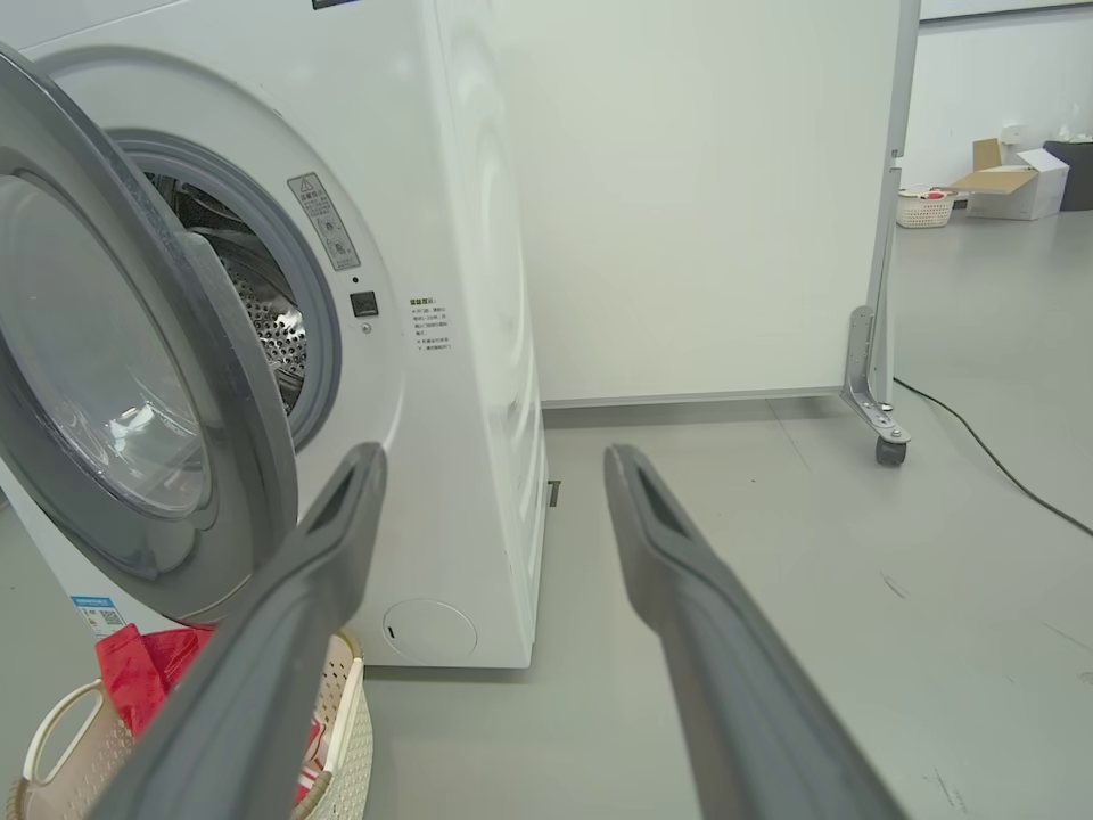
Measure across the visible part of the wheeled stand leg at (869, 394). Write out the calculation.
Physical size: about 28.0 cm
Endpoints: (850, 324), (889, 465)
Size in pixels = sqrt((889 - 850)^2 + (465 - 324)^2) = 146 px
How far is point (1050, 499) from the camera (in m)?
0.816
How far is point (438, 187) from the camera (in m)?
0.433
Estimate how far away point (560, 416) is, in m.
1.419
